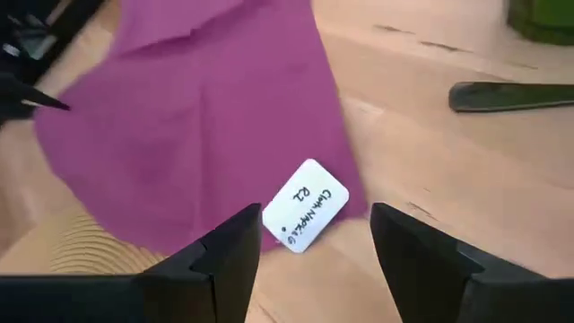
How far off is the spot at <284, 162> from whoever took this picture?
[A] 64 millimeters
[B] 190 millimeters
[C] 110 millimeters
B
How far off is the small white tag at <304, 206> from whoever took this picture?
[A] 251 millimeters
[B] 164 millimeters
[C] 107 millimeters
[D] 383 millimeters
B
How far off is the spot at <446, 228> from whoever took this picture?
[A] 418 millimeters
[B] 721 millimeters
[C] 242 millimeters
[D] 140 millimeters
D
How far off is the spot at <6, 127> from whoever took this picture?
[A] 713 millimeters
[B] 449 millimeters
B
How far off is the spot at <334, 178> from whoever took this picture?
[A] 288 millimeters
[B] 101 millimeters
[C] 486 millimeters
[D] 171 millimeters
D
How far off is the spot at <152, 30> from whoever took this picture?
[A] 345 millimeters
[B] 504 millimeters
A
